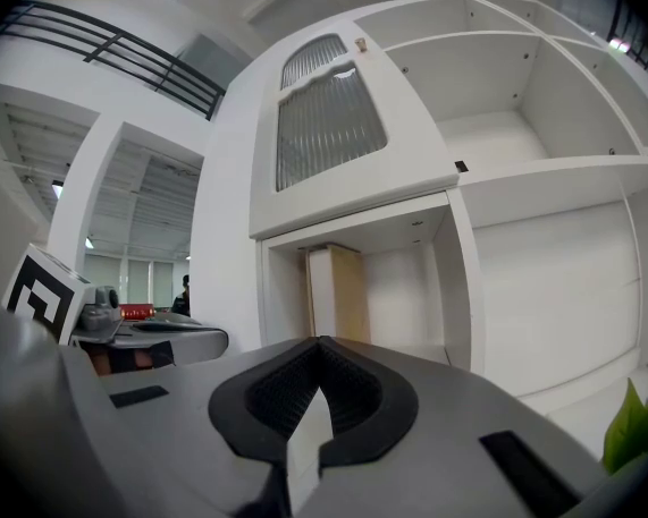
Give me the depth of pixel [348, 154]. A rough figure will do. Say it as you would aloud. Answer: One hundred ninety-seven millimetres.
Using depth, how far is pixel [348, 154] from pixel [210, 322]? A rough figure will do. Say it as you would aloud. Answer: One thousand fifty millimetres.
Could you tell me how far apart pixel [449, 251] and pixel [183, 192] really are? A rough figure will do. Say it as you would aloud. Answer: Two thousand four hundred ninety-nine millimetres.
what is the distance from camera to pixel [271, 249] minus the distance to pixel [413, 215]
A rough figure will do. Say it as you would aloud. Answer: Ninety-four millimetres.
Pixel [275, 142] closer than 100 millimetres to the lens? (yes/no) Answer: No.
